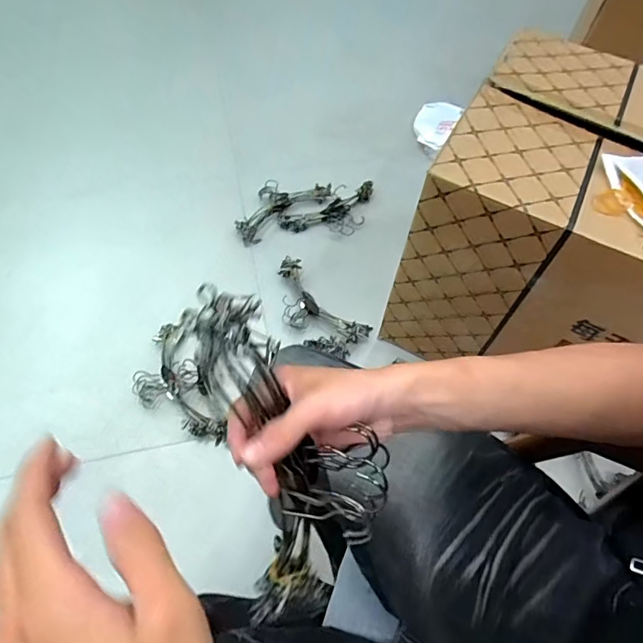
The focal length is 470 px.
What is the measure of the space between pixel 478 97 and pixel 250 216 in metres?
0.658

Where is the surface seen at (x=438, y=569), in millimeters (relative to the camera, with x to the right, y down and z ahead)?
(105, 221, 418)

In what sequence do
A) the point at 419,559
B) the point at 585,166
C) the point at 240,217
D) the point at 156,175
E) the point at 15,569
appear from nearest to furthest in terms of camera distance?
the point at 15,569, the point at 419,559, the point at 585,166, the point at 240,217, the point at 156,175

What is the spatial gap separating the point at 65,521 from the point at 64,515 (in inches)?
0.58

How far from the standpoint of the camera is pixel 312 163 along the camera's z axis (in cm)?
145.7

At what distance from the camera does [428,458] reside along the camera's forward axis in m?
0.485

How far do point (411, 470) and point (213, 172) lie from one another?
1096mm

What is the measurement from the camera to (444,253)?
81.8 cm

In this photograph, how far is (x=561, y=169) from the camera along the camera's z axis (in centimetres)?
73.0

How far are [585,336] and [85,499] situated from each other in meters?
0.961

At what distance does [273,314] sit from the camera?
43.36 inches

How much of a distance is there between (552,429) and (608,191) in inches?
19.81

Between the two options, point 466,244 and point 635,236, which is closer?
point 635,236

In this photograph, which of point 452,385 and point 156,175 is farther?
point 156,175

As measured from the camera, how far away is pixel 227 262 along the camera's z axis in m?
1.189

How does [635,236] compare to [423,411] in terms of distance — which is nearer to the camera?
[423,411]

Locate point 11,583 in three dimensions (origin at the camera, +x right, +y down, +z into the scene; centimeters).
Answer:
(-12.5, 10.6, 18.9)

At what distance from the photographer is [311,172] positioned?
1.473 m

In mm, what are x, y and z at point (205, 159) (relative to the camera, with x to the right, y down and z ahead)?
(-334, -467, 1349)

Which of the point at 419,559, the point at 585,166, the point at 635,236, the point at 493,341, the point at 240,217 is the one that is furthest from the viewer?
the point at 240,217

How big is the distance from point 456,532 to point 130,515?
320 millimetres

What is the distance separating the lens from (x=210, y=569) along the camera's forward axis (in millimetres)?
892

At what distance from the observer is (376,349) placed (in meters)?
1.111
